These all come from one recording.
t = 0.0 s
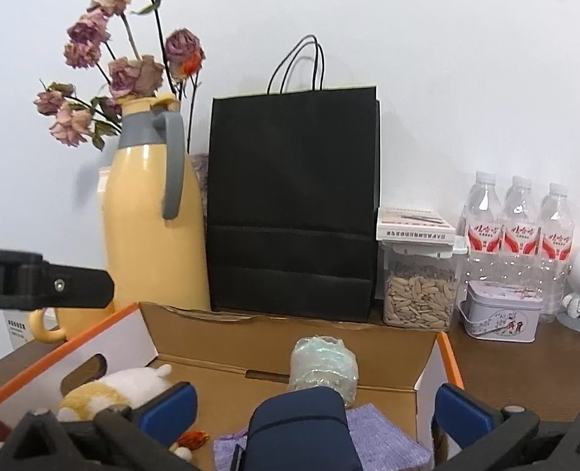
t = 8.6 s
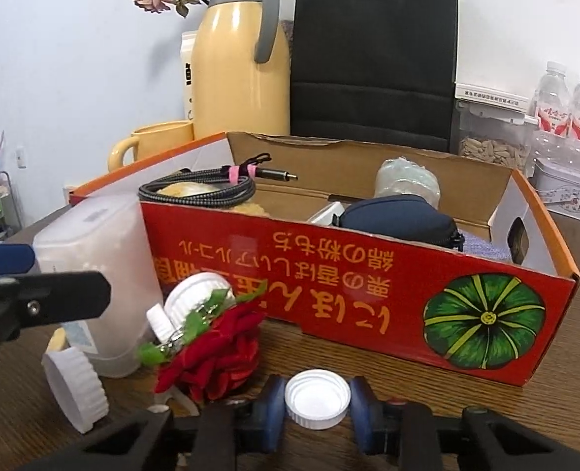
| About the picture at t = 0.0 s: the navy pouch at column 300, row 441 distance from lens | 187 mm |
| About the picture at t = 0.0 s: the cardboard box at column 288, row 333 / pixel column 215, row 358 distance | 92 mm |
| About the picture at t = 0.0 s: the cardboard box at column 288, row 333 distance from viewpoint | 344 mm |
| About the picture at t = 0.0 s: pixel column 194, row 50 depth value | 441 mm |
